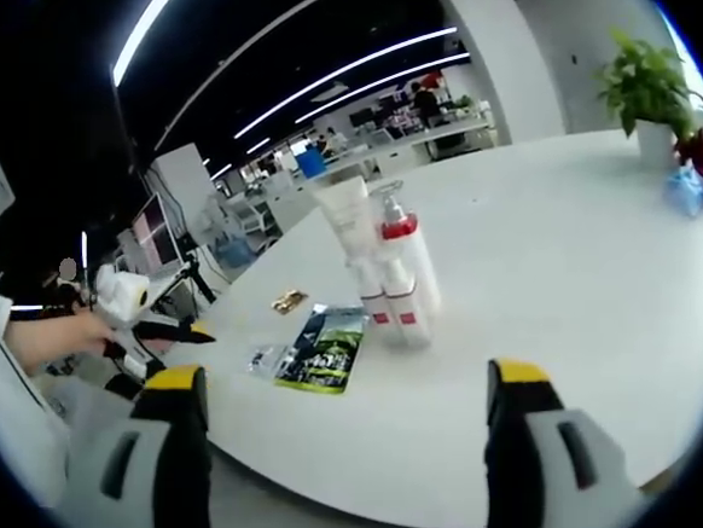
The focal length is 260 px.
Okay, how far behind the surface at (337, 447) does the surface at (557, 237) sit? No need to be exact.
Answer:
Depth-wise, the surface at (557, 237) exceeds the surface at (337, 447) by 101 millimetres.
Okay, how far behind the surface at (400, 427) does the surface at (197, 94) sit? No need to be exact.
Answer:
Depth-wise, the surface at (197, 94) exceeds the surface at (400, 427) by 2177 millimetres.
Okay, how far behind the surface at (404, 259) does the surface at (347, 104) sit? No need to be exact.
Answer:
Depth-wise, the surface at (347, 104) exceeds the surface at (404, 259) by 4578 millimetres.
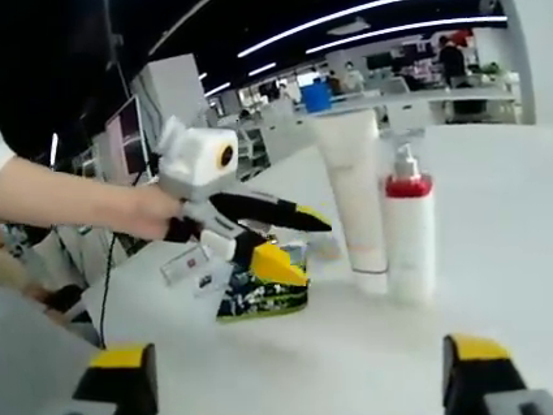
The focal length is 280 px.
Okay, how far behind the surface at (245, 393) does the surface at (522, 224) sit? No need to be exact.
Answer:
Depth-wise, the surface at (522, 224) exceeds the surface at (245, 393) by 61 millimetres.
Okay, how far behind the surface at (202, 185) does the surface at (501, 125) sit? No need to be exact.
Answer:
Depth-wise, the surface at (501, 125) exceeds the surface at (202, 185) by 468 millimetres.
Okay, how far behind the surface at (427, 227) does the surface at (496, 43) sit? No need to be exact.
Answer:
Depth-wise, the surface at (496, 43) exceeds the surface at (427, 227) by 3096 millimetres.
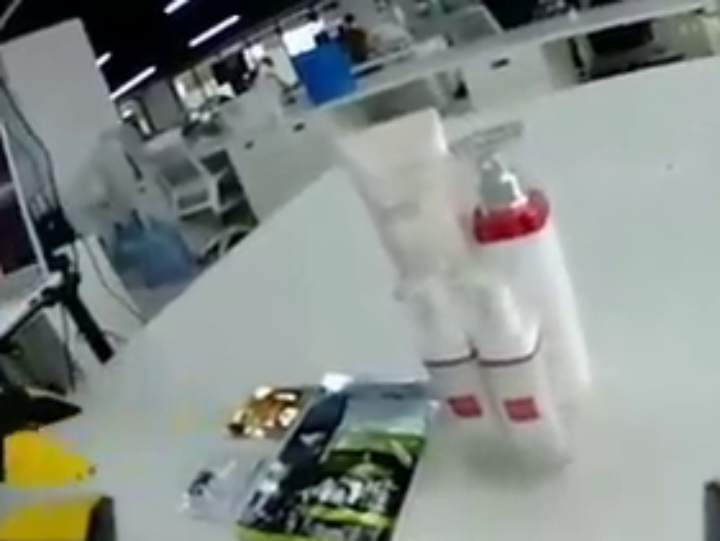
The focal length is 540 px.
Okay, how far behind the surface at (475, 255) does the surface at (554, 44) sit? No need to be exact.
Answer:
Depth-wise, the surface at (554, 44) exceeds the surface at (475, 255) by 2116 millimetres.
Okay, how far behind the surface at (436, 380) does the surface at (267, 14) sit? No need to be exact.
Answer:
Depth-wise, the surface at (267, 14) exceeds the surface at (436, 380) by 4921 millimetres.
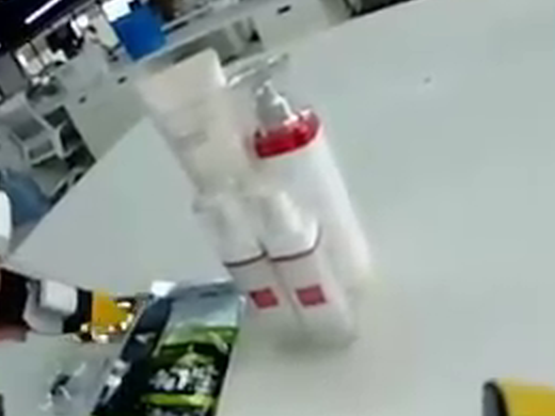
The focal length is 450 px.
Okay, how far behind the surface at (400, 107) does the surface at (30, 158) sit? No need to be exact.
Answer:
Depth-wise, the surface at (30, 158) exceeds the surface at (400, 107) by 2822 millimetres.
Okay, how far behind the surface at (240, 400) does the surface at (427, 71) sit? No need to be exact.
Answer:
Depth-wise, the surface at (427, 71) exceeds the surface at (240, 400) by 319 millimetres.
